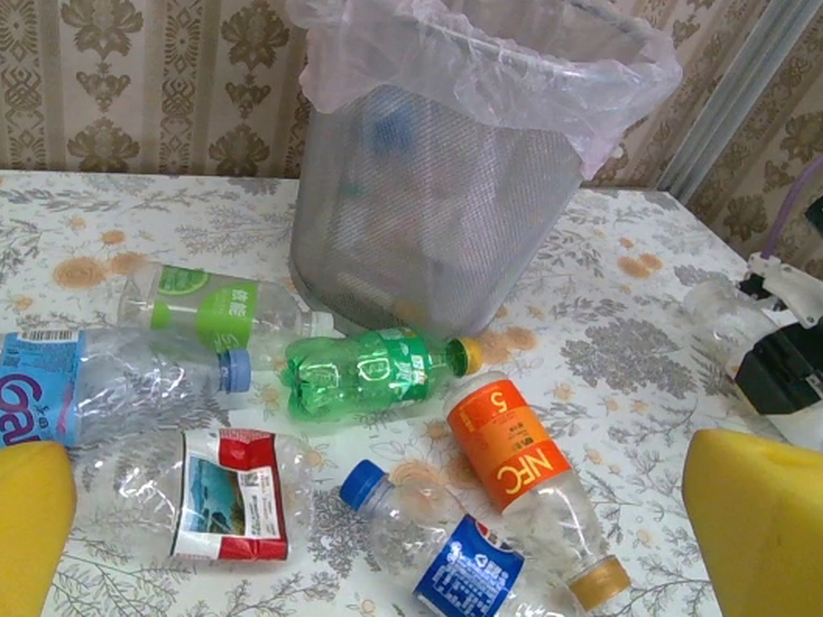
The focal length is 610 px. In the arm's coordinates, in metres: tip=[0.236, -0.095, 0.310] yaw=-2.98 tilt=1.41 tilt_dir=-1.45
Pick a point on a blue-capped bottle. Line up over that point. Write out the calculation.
Blue-capped bottle: at (81, 390)
Spot straight below the gripper: below the image
Offset right in the image ~ -0.125 m
Offset up in the image ~ 0.197 m
Image right, in the arm's axes = (cos(yaw), sin(yaw)) = (cos(-2.98), sin(-2.98)) = (-0.987, -0.161)
Image up, in the arm's axes = (-sin(yaw), cos(yaw)) = (0.161, -0.987)
Move = offset right * image right + offset up * image up = -0.125 * (-0.987, -0.161) + 0.197 * (0.161, -0.987) = (0.155, -0.174) m
Goal = tip + move = (0.236, -0.095) + (0.155, -0.174) = (0.391, -0.269) m
Length of the move = sqrt(0.155**2 + (-0.174)**2) = 0.233 m
Already lined up (within 0.02 m)? 0.233 >= 0.02, so no
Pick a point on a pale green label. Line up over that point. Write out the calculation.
Pale green label: at (223, 324)
Spot straight below the gripper: below the image
Offset right in the image ~ -0.051 m
Offset up in the image ~ 0.271 m
Image right, in the arm's axes = (cos(yaw), sin(yaw)) = (cos(-2.98), sin(-2.98)) = (-0.987, -0.161)
Image up, in the arm's axes = (-sin(yaw), cos(yaw)) = (0.161, -0.987)
Move = offset right * image right + offset up * image up = -0.051 * (-0.987, -0.161) + 0.271 * (0.161, -0.987) = (0.094, -0.259) m
Goal = tip + move = (0.236, -0.095) + (0.094, -0.259) = (0.330, -0.354) m
Length of the move = sqrt(0.094**2 + (-0.259)**2) = 0.276 m
Already lined up (within 0.02 m)? 0.276 >= 0.02, so no
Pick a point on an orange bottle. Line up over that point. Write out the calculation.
Orange bottle: at (532, 483)
Spot straight below the gripper: below the image
Offset right in the image ~ 0.169 m
Offset up in the image ~ 0.176 m
Image right, in the arm's axes = (cos(yaw), sin(yaw)) = (cos(-2.98), sin(-2.98)) = (-0.987, -0.161)
Image up, in the arm's axes = (-sin(yaw), cos(yaw)) = (0.161, -0.987)
Move = offset right * image right + offset up * image up = 0.169 * (-0.987, -0.161) + 0.176 * (0.161, -0.987) = (-0.138, -0.201) m
Goal = tip + move = (0.236, -0.095) + (-0.138, -0.201) = (0.098, -0.296) m
Length of the move = sqrt((-0.138)**2 + (-0.201)**2) = 0.244 m
Already lined up (within 0.02 m)? 0.244 >= 0.02, so no
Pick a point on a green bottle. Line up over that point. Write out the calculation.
Green bottle: at (376, 371)
Spot straight below the gripper: below the image
Offset right in the image ~ 0.064 m
Offset up in the image ~ 0.249 m
Image right, in the arm's axes = (cos(yaw), sin(yaw)) = (cos(-2.98), sin(-2.98)) = (-0.987, -0.161)
Image up, in the arm's axes = (-sin(yaw), cos(yaw)) = (0.161, -0.987)
Move = offset right * image right + offset up * image up = 0.064 * (-0.987, -0.161) + 0.249 * (0.161, -0.987) = (-0.023, -0.256) m
Goal = tip + move = (0.236, -0.095) + (-0.023, -0.256) = (0.213, -0.351) m
Length of the move = sqrt((-0.023)**2 + (-0.256)**2) = 0.257 m
Already lined up (within 0.02 m)? 0.257 >= 0.02, so no
